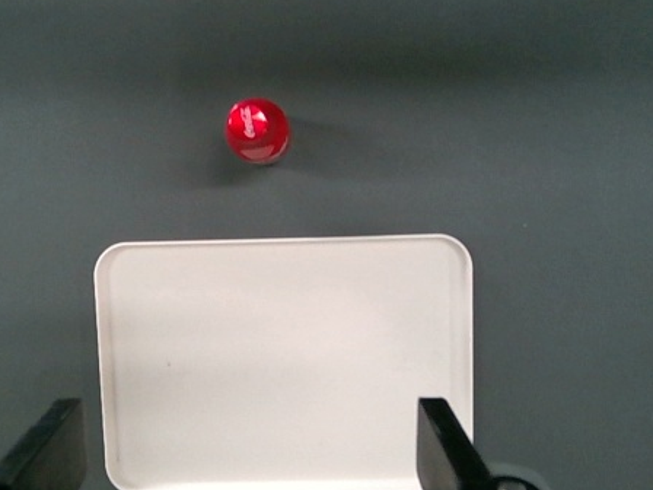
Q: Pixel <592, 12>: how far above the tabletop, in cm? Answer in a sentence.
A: Its height is 0.0 cm.
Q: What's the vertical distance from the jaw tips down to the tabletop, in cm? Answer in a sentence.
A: The drop is 41.0 cm.
